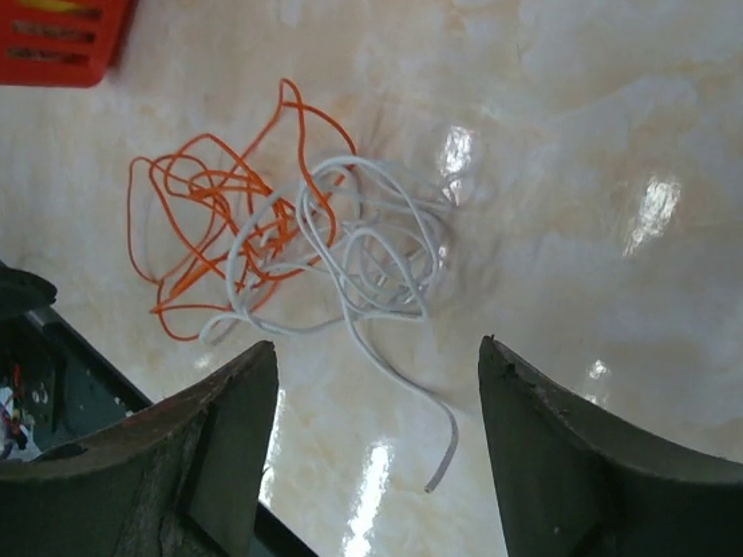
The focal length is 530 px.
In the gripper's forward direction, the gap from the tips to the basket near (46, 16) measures 198 mm.
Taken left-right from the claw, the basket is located 175 mm to the left.
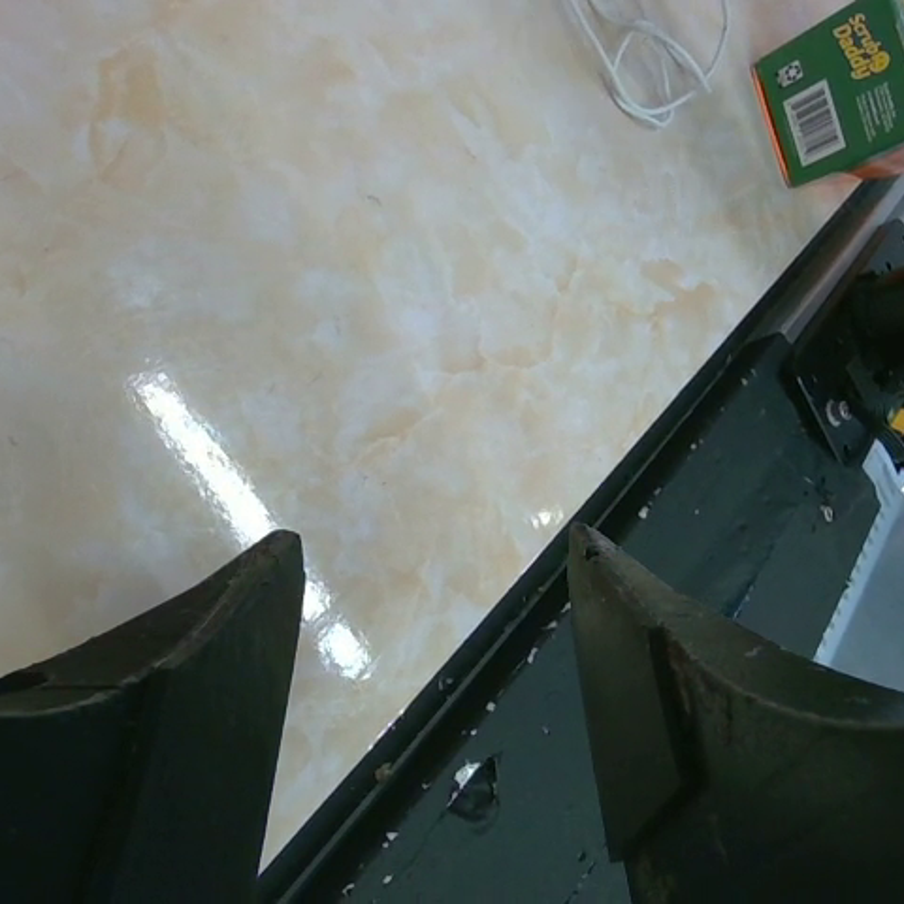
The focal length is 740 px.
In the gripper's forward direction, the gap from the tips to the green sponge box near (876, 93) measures 281 mm.
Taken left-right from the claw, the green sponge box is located 213 mm to the right.
